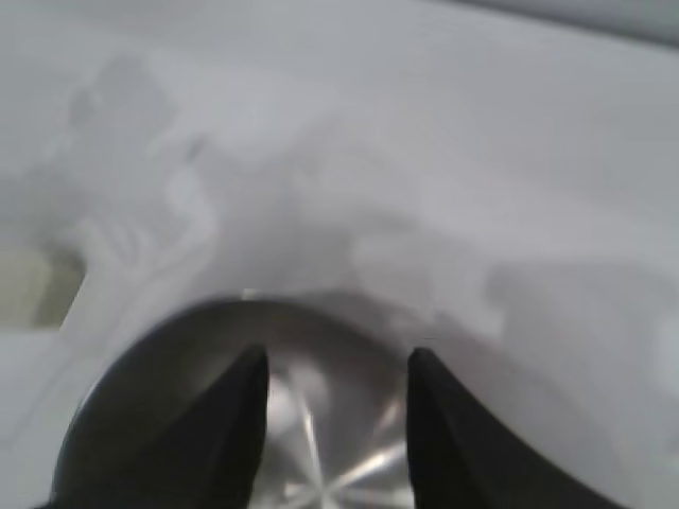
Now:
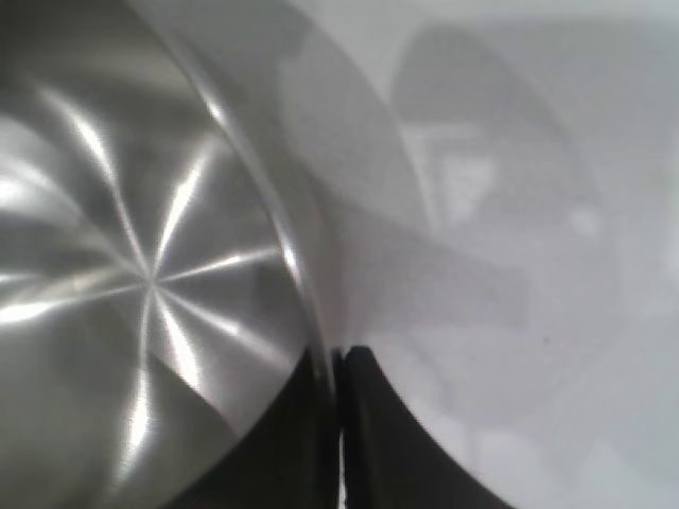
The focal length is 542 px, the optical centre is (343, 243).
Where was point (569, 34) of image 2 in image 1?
[518, 402]
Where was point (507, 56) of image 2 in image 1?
[486, 402]
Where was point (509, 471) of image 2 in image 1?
out of view
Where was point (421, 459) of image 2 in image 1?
on the gripper
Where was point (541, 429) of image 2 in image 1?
out of view
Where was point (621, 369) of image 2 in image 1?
out of view
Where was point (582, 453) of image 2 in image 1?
out of view
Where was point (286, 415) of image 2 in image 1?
on the gripper
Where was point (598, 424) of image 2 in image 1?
out of view
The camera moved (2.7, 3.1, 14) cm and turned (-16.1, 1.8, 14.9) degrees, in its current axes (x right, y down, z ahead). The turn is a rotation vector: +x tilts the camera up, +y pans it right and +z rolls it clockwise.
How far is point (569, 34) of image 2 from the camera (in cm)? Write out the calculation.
Match in image 1: (518, 402)
Lens distortion: small
With the camera's turn undone = (518, 402) rotated by (16.1, -1.8, -14.9) degrees = (509, 201)
Shift in y = 201 - 34 = 167 px
Pixels from centre = 201 - 243 = -42 px
Depth = (focal length × move down - pixels from centre × move ahead) / shift = (542 × 3.1 - (-42) × 14) / 167 = (1680.2 - (-588)) / 167 = 2268.2 / 167 = 13.6 cm
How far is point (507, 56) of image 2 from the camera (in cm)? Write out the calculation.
Match in image 1: (486, 402)
Lens distortion: small
With the camera's turn undone = (486, 402) rotated by (16.1, -1.8, -14.9) degrees = (479, 209)
Shift in y = 209 - 56 = 153 px
Pixels from centre = 209 - 243 = -34 px
Depth = (focal length × move down - pixels from centre × move ahead) / shift = (542 × 3.1 - (-34) × 14) / 153 = (1680.2 - (-476)) / 153 = 2156.2 / 153 = 14.1 cm
